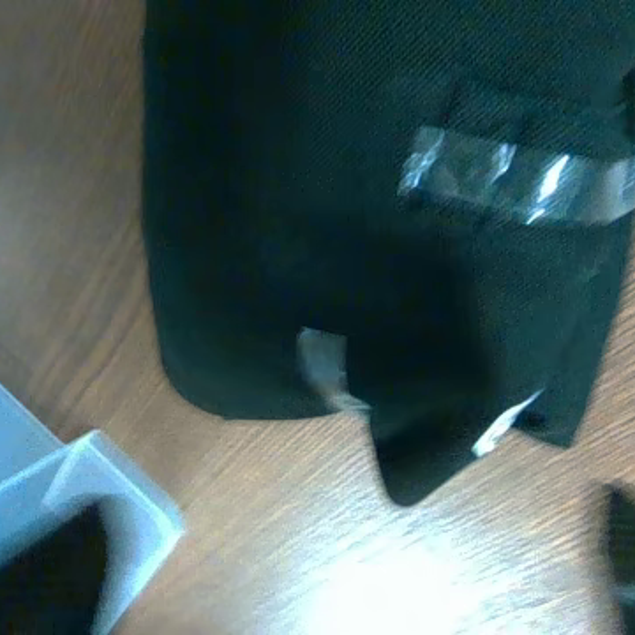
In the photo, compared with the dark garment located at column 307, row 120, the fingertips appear lower.
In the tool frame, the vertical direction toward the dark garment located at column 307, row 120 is up.
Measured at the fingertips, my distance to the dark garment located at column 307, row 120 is 0.12 meters.
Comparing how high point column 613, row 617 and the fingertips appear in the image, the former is lower.
